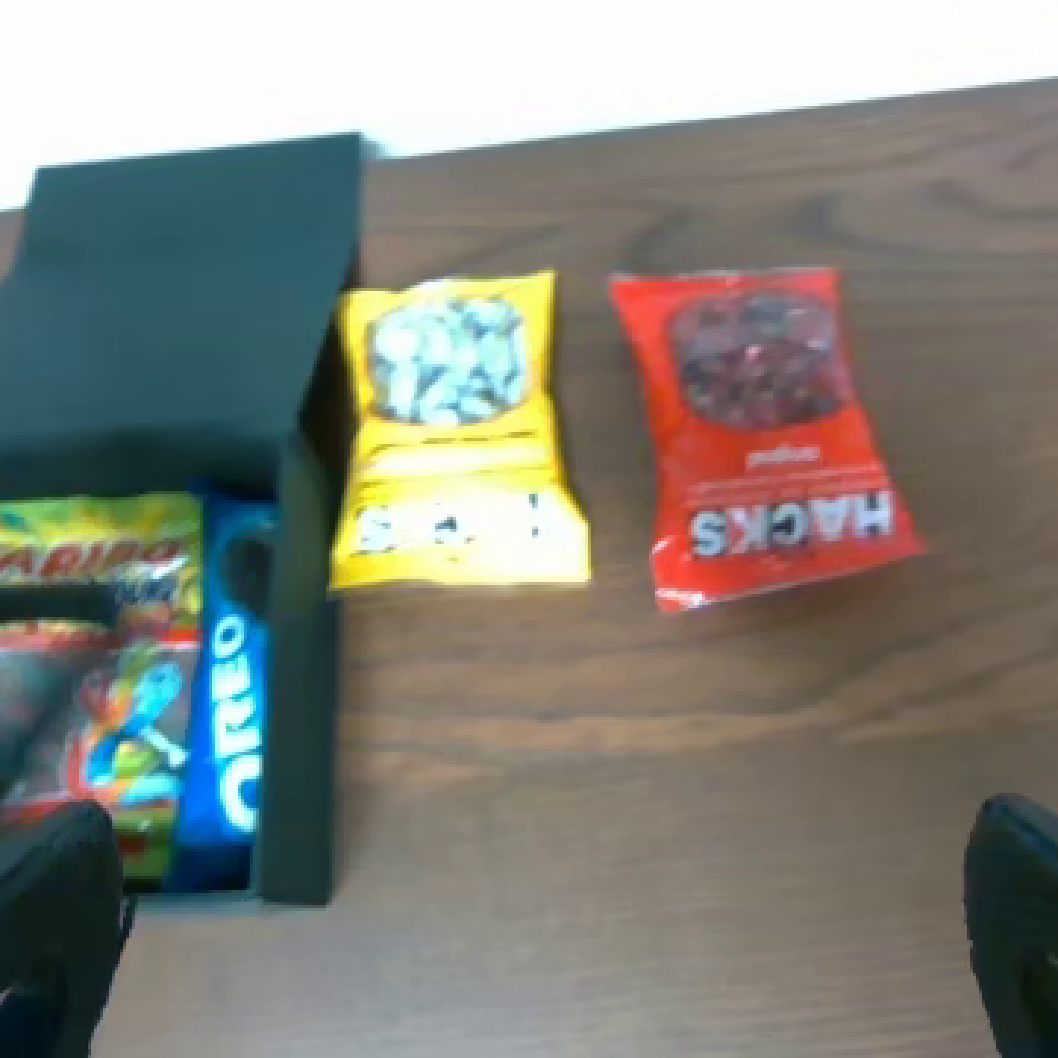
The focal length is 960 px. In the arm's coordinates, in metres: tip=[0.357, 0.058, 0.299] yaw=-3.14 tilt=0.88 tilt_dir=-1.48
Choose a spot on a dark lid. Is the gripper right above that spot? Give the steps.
Dark lid: pixel (116, 380)
Going straight down, the gripper lands at: (613, 951)
Error right in the picture ≈ -0.214 m
Error up in the picture ≈ 0.231 m
Picture right, in the arm's axes = (cos(yaw), sin(yaw)) = (cos(-3.14), sin(-3.14)) = (-1.000, -0.002)
Picture up, in the arm's axes = (-sin(yaw), cos(yaw)) = (0.002, -1.000)
Move = error right × picture right + error up × picture up = -0.214 × (-1.000, -0.002) + 0.231 × (0.002, -1.000) = (0.214, -0.231) m
Target = tip + move = (0.357, 0.058) + (0.214, -0.231) = (0.571, -0.173) m
Distance to move = √(0.214² + (-0.231)²) = 0.315 m
Lined up (within 0.02 m)? 0.315 ≥ 0.02, so no
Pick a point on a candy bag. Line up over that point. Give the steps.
Candy bag: pixel (783, 512)
Going straight down, the gripper lands at: (613, 951)
Error right in the picture ≈ 0.079 m
Error up in the picture ≈ 0.174 m
Picture right, in the arm's axes = (cos(yaw), sin(yaw)) = (cos(-3.14), sin(-3.14)) = (-1.000, -0.002)
Picture up, in the arm's axes = (-sin(yaw), cos(yaw)) = (0.002, -1.000)
Move = error right × picture right + error up × picture up = 0.079 × (-1.000, -0.002) + 0.174 × (0.002, -1.000) = (-0.079, -0.174) m
Target = tip + move = (0.357, 0.058) + (-0.079, -0.174) = (0.278, -0.116) m
Distance to move = √((-0.079)² + (-0.174)²) = 0.191 m
Lined up before moving (within 0.02 m)? 0.191 ≥ 0.02, so no
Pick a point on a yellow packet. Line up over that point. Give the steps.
Yellow packet: pixel (462, 515)
Going straight down, the gripper lands at: (613, 951)
Error right in the picture ≈ -0.062 m
Error up in the picture ≈ 0.178 m
Picture right, in the arm's axes = (cos(yaw), sin(yaw)) = (cos(-3.14), sin(-3.14)) = (-1.000, -0.002)
Picture up, in the arm's axes = (-sin(yaw), cos(yaw)) = (0.002, -1.000)
Move = error right × picture right + error up × picture up = -0.062 × (-1.000, -0.002) + 0.178 × (0.002, -1.000) = (0.062, -0.178) m
Target = tip + move = (0.357, 0.058) + (0.062, -0.178) = (0.419, -0.120) m
Distance to move = √(0.062² + (-0.178)²) = 0.188 m
Lined up before moving (within 0.02 m)? 0.188 ≥ 0.02, so no
